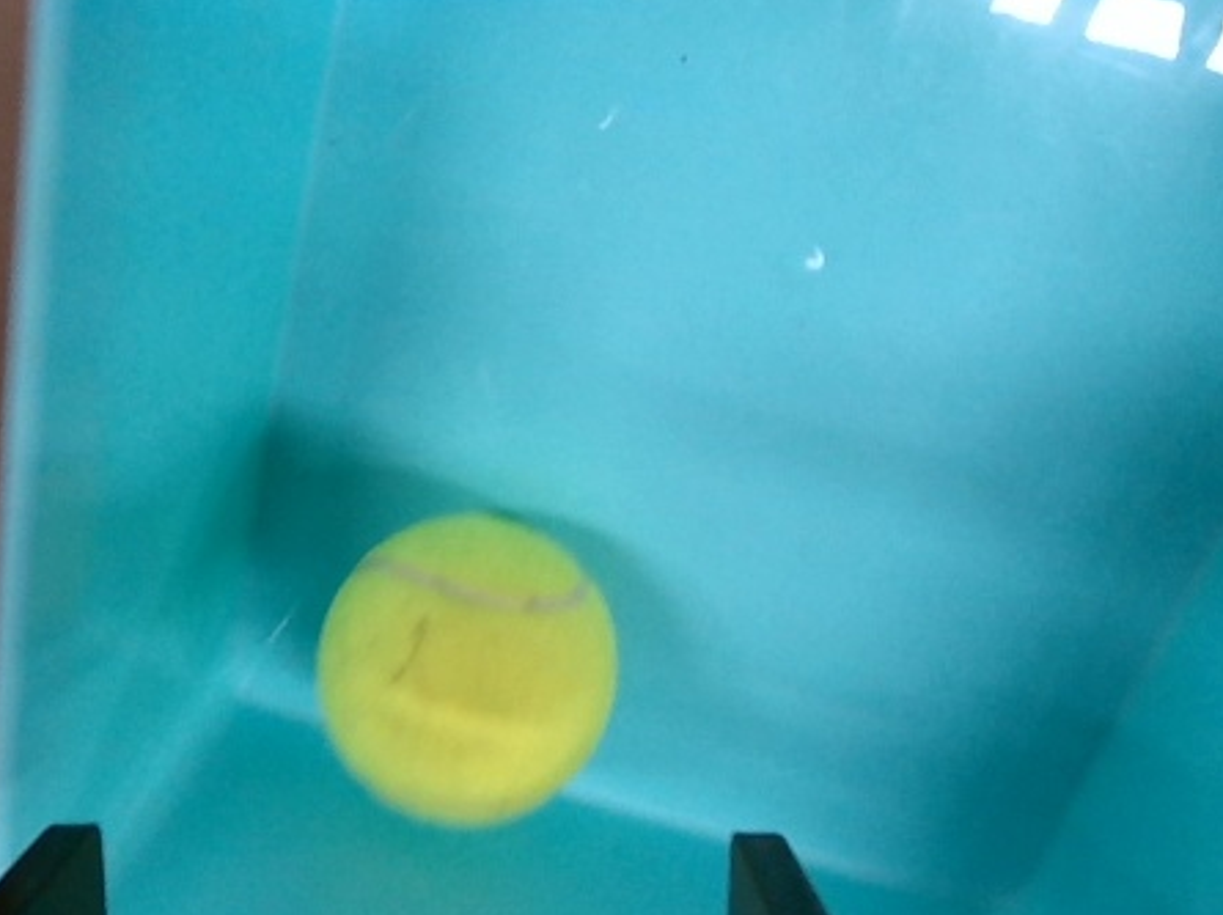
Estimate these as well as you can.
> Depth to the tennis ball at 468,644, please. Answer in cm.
24 cm
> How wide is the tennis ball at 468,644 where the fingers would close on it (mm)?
72 mm
